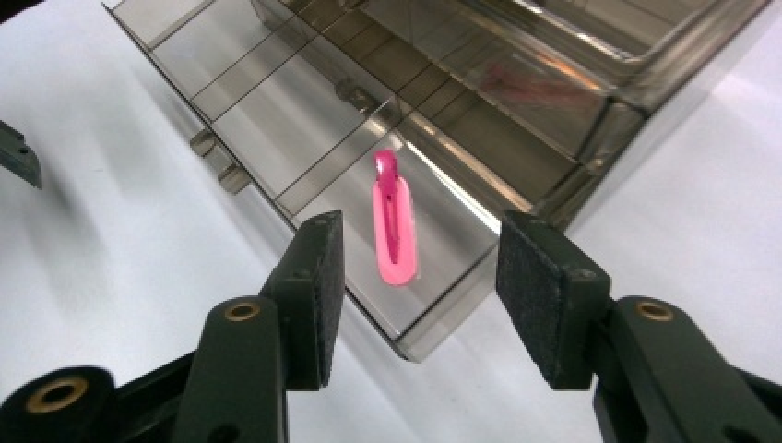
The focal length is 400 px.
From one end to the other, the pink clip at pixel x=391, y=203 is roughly 0.05 meters.
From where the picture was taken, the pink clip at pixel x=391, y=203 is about 0.15 meters away.
